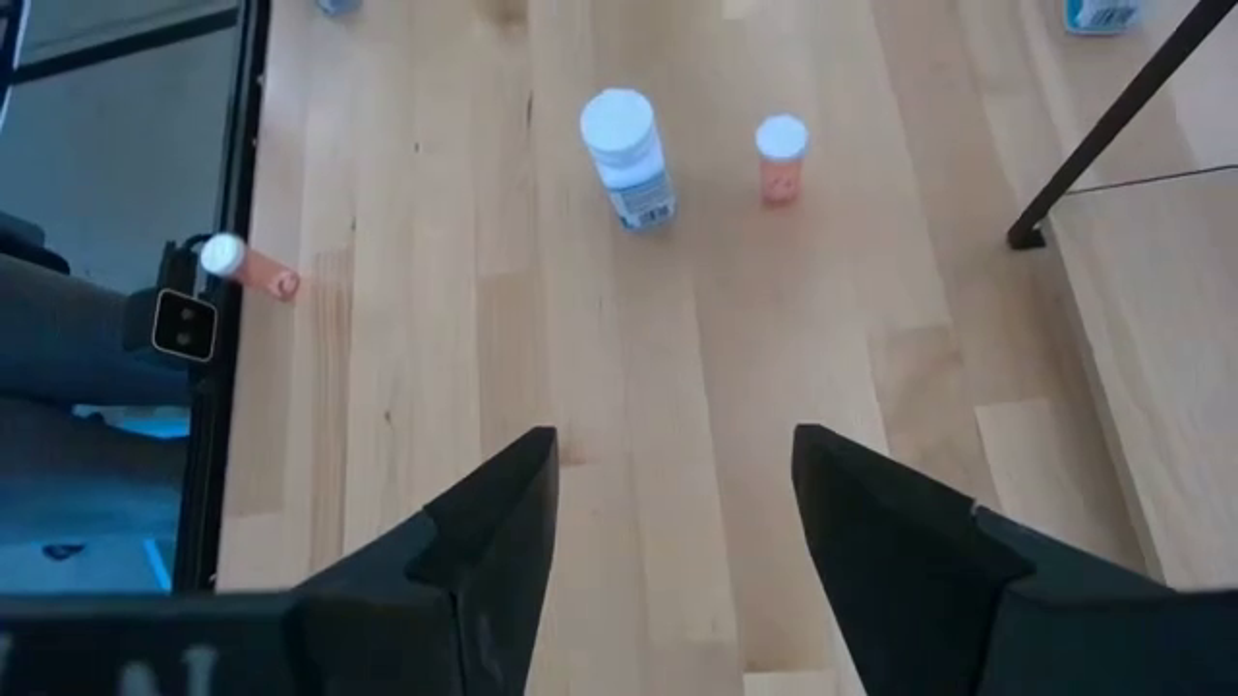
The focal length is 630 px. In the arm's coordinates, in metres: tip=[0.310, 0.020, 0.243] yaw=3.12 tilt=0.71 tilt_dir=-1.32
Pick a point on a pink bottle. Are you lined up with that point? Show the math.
Pink bottle: at (784, 132)
Going straight down, the gripper lands at: (745, 522)
Offset right in the image ≈ 0.036 m
Offset up in the image ≈ 0.197 m
Image right, in the arm's axes = (cos(yaw), sin(yaw)) = (cos(3.12), sin(3.12)) = (-1.000, 0.022)
Image up, in the arm's axes = (-sin(yaw), cos(yaw)) = (-0.022, -1.000)
Move = offset right × image right + offset up × image up = 0.036 × (-1.000, 0.022) + 0.197 × (-0.022, -1.000) = (-0.040, -0.196) m
Goal = tip + move = (0.310, 0.020) + (-0.040, -0.196) = (0.270, -0.176) m
Length of the move = √((-0.040)² + (-0.196)²) = 0.200 m
Lined up (within 0.02 m)? 0.200 ≥ 0.02, so no
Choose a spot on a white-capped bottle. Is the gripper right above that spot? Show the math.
White-capped bottle: at (616, 116)
Going straight down, the gripper lands at: (745, 522)
Offset right in the image ≈ -0.051 m
Offset up in the image ≈ 0.204 m
Image right, in the arm's axes = (cos(yaw), sin(yaw)) = (cos(3.12), sin(3.12)) = (-1.000, 0.022)
Image up, in the arm's axes = (-sin(yaw), cos(yaw)) = (-0.022, -1.000)
Move = offset right × image right + offset up × image up = -0.051 × (-1.000, 0.022) + 0.204 × (-0.022, -1.000) = (0.047, -0.205) m
Goal = tip + move = (0.310, 0.020) + (0.047, -0.205) = (0.357, -0.185) m
Length of the move = √(0.047² + (-0.205)²) = 0.210 m
Lined up (within 0.02 m)? 0.210 ≥ 0.02, so no
